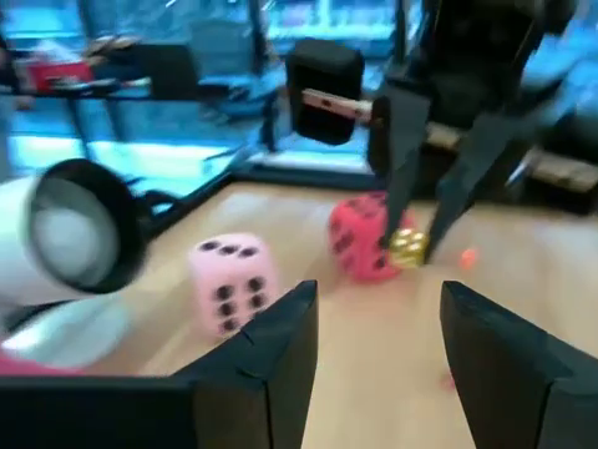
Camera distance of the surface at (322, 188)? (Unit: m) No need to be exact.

I'd estimate 0.74 m.

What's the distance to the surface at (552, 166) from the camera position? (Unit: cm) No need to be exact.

Somewhere near 19 cm.

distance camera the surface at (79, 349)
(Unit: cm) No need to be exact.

Estimated at 39 cm.

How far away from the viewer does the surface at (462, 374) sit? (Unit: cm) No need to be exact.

Maybe 9 cm.

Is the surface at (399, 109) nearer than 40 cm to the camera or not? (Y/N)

Y.

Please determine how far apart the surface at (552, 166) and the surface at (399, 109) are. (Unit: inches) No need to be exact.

Estimated: 3 in.

